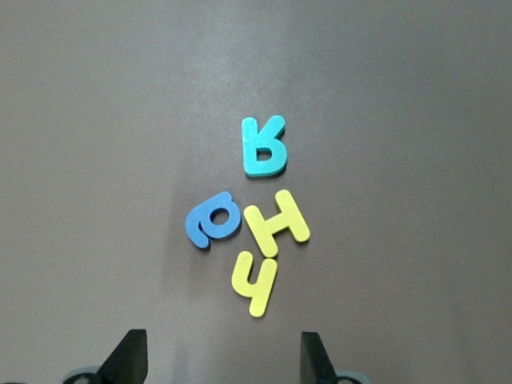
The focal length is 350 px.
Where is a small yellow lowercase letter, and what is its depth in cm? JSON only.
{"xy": [256, 284], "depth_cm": 19.9}
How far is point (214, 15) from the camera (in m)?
0.22
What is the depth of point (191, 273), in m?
0.21
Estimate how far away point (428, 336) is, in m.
0.20
